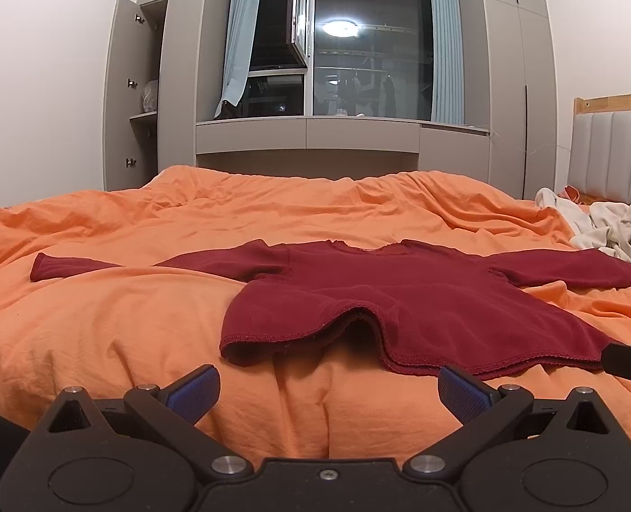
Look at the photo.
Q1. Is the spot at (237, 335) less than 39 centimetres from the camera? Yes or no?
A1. Yes.

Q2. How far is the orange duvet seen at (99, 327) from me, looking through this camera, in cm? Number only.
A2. 21.2

